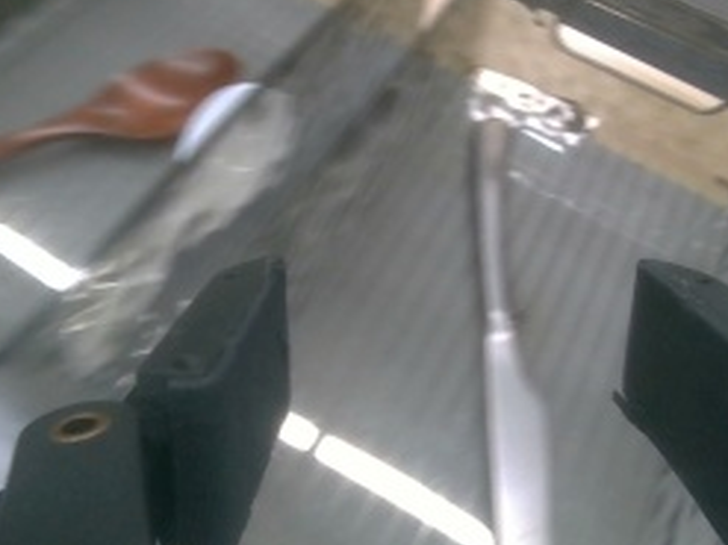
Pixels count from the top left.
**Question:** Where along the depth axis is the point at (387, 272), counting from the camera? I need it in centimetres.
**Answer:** 26.3 cm

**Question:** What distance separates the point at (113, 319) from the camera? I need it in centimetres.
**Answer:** 19.6 cm

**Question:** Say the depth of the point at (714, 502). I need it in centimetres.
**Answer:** 7.7 cm

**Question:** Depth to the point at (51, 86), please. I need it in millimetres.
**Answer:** 295 mm

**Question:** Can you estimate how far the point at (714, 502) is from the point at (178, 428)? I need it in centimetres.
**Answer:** 6.5 cm

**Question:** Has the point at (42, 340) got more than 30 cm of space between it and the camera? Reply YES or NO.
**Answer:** NO

